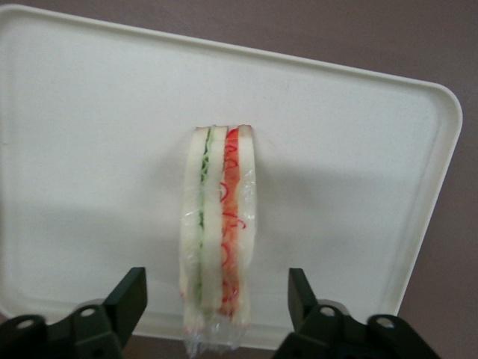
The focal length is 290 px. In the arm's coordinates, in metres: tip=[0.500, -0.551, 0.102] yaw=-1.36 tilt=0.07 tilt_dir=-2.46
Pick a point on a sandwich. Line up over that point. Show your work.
Sandwich: at (218, 232)
Where the gripper would land: (220, 267)
Gap right in the image: about -0.001 m
Gap up in the image: about 0.020 m
Image right, in the arm's axes = (cos(yaw), sin(yaw)) = (cos(-1.36), sin(-1.36)) = (0.209, -0.978)
Image up, in the arm's axes = (-sin(yaw), cos(yaw)) = (0.978, 0.209)
Move = gap right * image right + gap up * image up = -0.001 * (0.209, -0.978) + 0.020 * (0.978, 0.209) = (0.019, 0.005) m
Target = tip + move = (0.500, -0.551) + (0.019, 0.005) = (0.519, -0.546) m
Distance to move = sqrt(0.019^2 + 0.005^2) = 0.01965 m
Lined up before moving (within 0.02 m)? 0.01965 < 0.02, so yes
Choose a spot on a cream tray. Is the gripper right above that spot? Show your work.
Cream tray: at (98, 149)
Where the gripper would land: (220, 267)
Gap right in the image: about -0.104 m
Gap up in the image: about 0.062 m
Image right, in the arm's axes = (cos(yaw), sin(yaw)) = (cos(-1.36), sin(-1.36)) = (0.209, -0.978)
Image up, in the arm's axes = (-sin(yaw), cos(yaw)) = (0.978, 0.209)
Move = gap right * image right + gap up * image up = -0.104 * (0.209, -0.978) + 0.062 * (0.978, 0.209) = (0.039, 0.115) m
Target = tip + move = (0.500, -0.551) + (0.039, 0.115) = (0.539, -0.436) m
Distance to move = sqrt(0.039^2 + 0.115^2) = 0.121 m
Lined up (within 0.02 m)? 0.121 >= 0.02, so no
